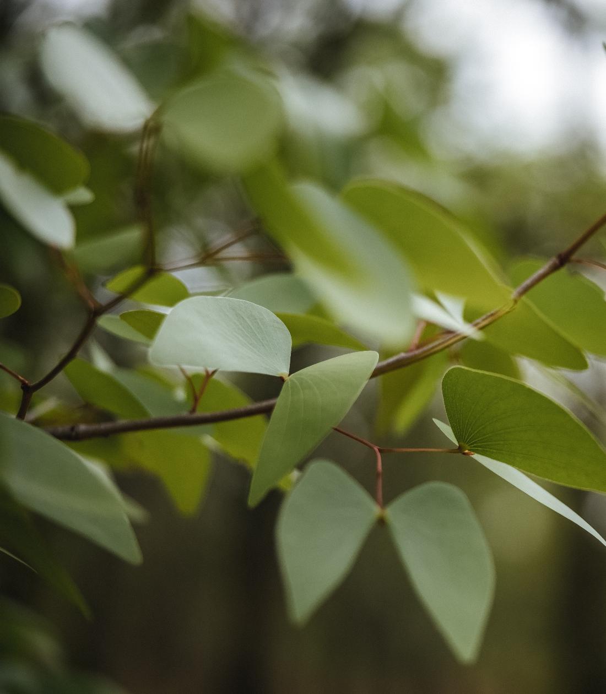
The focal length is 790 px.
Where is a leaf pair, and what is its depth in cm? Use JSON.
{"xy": [416, 539], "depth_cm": 32.2}
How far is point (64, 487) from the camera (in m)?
0.295
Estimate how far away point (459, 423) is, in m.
0.332
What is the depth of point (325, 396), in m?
0.301
